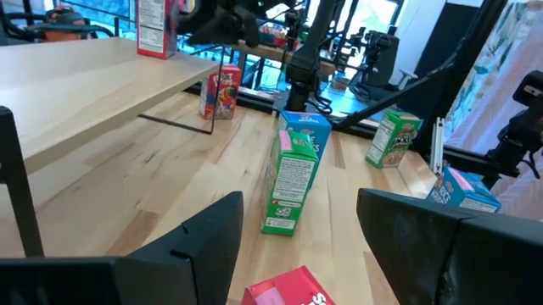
Question: How far in the gripper's pointing direction does the blue cereal box at (461, 191) lie beyond the fingertips, in centimeters? Tell me briefly.
Answer: 20.1 cm from the fingertips.

Question: What's the horizontal offset of the blue cereal box at (461, 191) from the tool tip in this view, in centimeters? Tell me briefly.
Answer: 21.6 cm to the right.

Question: Would the green cereal box at (293, 163) remain out ahead of the end effector after it moves 8 cm forward? Write 1 for yes and 0 for no.
Answer: 1

Question: In the direction the gripper is pointing, how far off is the red box at (293, 288), in centimeters? Tell me briefly.
Answer: That'd be 1.9 cm.

Question: Vertical offset of the red box at (293, 288) w.r.t. gripper axis, gripper frame. Answer in centimeters. Tell me briefly.
Answer: Just 6.4 cm down.

